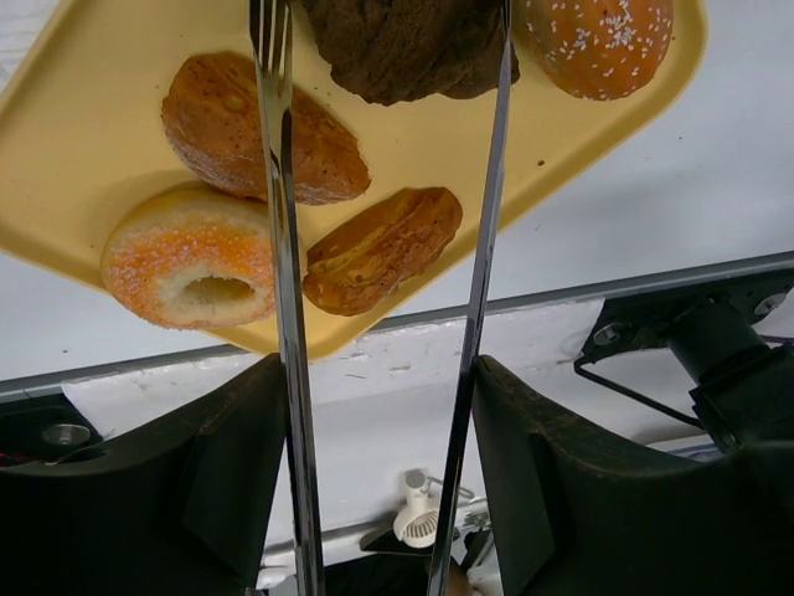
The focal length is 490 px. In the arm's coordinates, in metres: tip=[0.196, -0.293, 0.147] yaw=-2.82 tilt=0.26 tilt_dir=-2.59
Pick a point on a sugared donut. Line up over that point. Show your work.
Sugared donut: at (186, 255)
Spot straight below the gripper: (326, 165)
Offset right in the image ≈ -0.070 m
Offset up in the image ≈ -0.027 m
Image right, in the arm's axes = (cos(yaw), sin(yaw)) = (cos(-2.82), sin(-2.82)) = (-0.949, -0.316)
Image up, in the arm's axes = (-sin(yaw), cos(yaw)) = (0.316, -0.949)
Move = offset right * image right + offset up * image up = -0.070 * (-0.949, -0.316) + (-0.027) * (0.316, -0.949) = (0.058, 0.048) m
Goal = tip + move = (0.196, -0.293) + (0.058, 0.048) = (0.254, -0.245) m
Distance to move = sqrt(0.058^2 + 0.048^2) = 0.075 m
Lined up already (within 0.02 m)? 0.075 >= 0.02, so no
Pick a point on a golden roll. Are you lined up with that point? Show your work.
Golden roll: at (379, 248)
Spot straight below the gripper: (326, 165)
Offset right in the image ≈ 0.022 m
Offset up in the image ≈ -0.055 m
Image right, in the arm's axes = (cos(yaw), sin(yaw)) = (cos(-2.82), sin(-2.82)) = (-0.949, -0.316)
Image up, in the arm's axes = (-sin(yaw), cos(yaw)) = (0.316, -0.949)
Move = offset right * image right + offset up * image up = 0.022 * (-0.949, -0.316) + (-0.055) * (0.316, -0.949) = (-0.038, 0.045) m
Goal = tip + move = (0.196, -0.293) + (-0.038, 0.045) = (0.158, -0.248) m
Distance to move = sqrt((-0.038)^2 + 0.045^2) = 0.059 m
Lined up (within 0.02 m)? 0.059 >= 0.02, so no
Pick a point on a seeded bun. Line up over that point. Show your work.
Seeded bun: at (596, 37)
Spot straight below the gripper: (326, 165)
Offset right in the image ≈ 0.103 m
Offset up in the image ≈ 0.055 m
Image right, in the arm's axes = (cos(yaw), sin(yaw)) = (cos(-2.82), sin(-2.82)) = (-0.949, -0.316)
Image up, in the arm's axes = (-sin(yaw), cos(yaw)) = (0.316, -0.949)
Move = offset right * image right + offset up * image up = 0.103 * (-0.949, -0.316) + 0.055 * (0.316, -0.949) = (-0.080, -0.085) m
Goal = tip + move = (0.196, -0.293) + (-0.080, -0.085) = (0.116, -0.378) m
Distance to move = sqrt((-0.080)^2 + (-0.085)^2) = 0.117 m
Lined up already (within 0.02 m)? 0.117 >= 0.02, so no
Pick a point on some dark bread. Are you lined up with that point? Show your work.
Dark bread: at (397, 44)
Spot straight below the gripper: (326, 165)
Offset right in the image ≈ 0.027 m
Offset up in the image ≈ 0.059 m
Image right, in the arm's axes = (cos(yaw), sin(yaw)) = (cos(-2.82), sin(-2.82)) = (-0.949, -0.316)
Image up, in the arm's axes = (-sin(yaw), cos(yaw)) = (0.316, -0.949)
Move = offset right * image right + offset up * image up = 0.027 * (-0.949, -0.316) + 0.059 * (0.316, -0.949) = (-0.007, -0.065) m
Goal = tip + move = (0.196, -0.293) + (-0.007, -0.065) = (0.189, -0.358) m
Distance to move = sqrt((-0.007)^2 + (-0.065)^2) = 0.065 m
Lined up (within 0.02 m)? 0.065 >= 0.02, so no
